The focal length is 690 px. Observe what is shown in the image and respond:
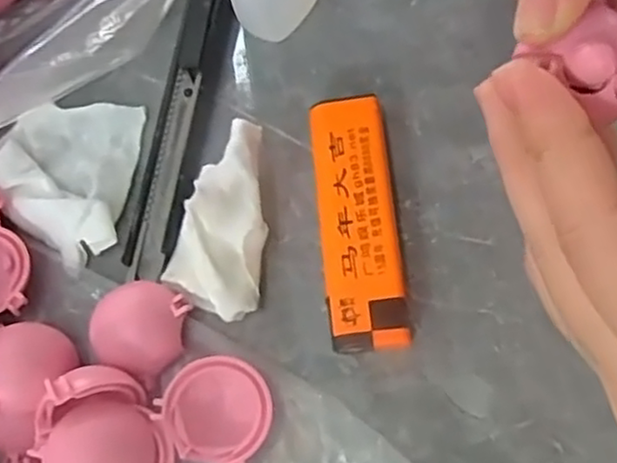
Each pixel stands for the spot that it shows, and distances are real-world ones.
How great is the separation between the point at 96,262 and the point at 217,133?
0.06 meters

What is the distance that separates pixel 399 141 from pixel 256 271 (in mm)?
65

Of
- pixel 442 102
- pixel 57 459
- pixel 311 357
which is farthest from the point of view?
pixel 442 102

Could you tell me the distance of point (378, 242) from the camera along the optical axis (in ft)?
0.68

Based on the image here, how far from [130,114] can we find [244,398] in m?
0.11

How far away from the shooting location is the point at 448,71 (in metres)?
0.24

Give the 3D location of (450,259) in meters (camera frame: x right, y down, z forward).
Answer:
(0.044, 0.009, 0.214)

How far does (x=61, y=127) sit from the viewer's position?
0.24m

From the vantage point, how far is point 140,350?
202 mm

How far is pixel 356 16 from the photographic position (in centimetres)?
24.7

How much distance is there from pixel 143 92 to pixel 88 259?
6.3 centimetres

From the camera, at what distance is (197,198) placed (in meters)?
0.20

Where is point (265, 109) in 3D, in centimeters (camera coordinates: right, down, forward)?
(-1.5, -4.2, 24.0)

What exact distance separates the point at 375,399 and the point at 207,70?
125 millimetres

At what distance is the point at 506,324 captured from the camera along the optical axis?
0.673 feet

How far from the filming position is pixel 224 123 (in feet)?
0.78

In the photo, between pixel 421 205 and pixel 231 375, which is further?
pixel 421 205

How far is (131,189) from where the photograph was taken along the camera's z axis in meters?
0.24

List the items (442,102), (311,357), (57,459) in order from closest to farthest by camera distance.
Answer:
(57,459)
(311,357)
(442,102)

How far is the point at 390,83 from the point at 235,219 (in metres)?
0.07

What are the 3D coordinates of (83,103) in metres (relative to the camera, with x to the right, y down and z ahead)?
(-0.078, -0.044, 0.243)

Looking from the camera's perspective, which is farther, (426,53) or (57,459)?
(426,53)
